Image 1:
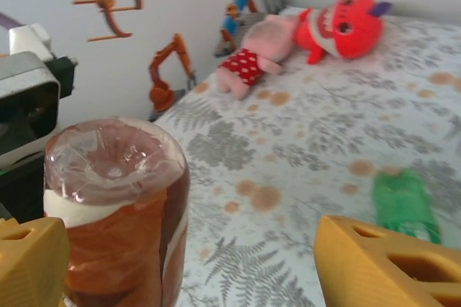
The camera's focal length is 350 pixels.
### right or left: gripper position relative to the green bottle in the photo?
left

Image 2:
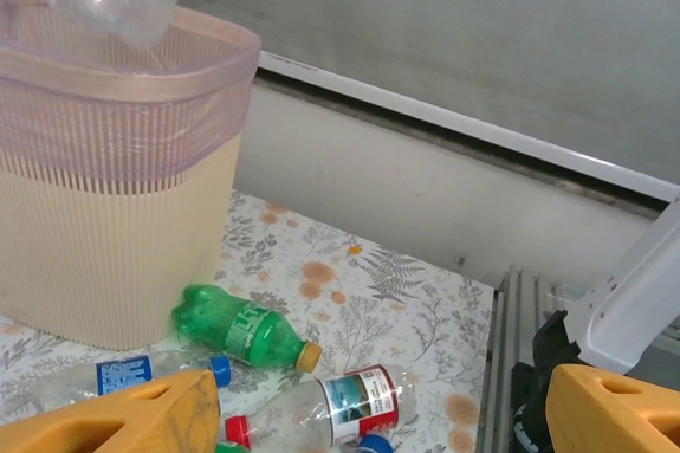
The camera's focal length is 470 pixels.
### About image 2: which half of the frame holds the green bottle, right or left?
left

